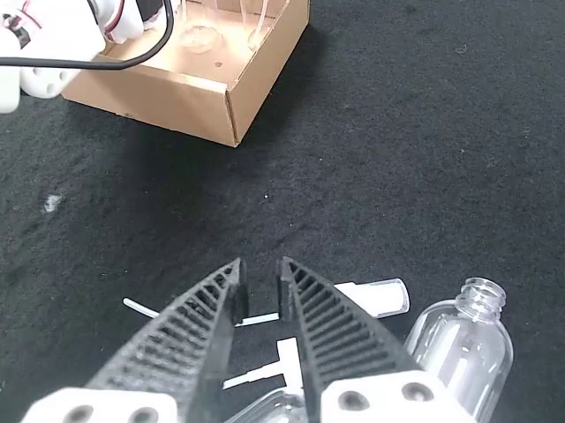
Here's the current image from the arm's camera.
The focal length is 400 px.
### How far away from the viewer does the point at (145, 237) sit in centimetres?
24.7 cm

### Check whether the distance from the camera to the uncapped bottle at (463, 338) exceeds 7.4 cm.
yes

### Work out how far the point at (73, 367) is from the camera's viewpoint. (in centimetres)
21.3 cm

### What's the length of the vector from the point at (145, 237) to the uncapped bottle at (463, 338) in centimetres?
18.2 cm

### How far does the camera sit from the point at (196, 151) in centimetres?
27.6 cm

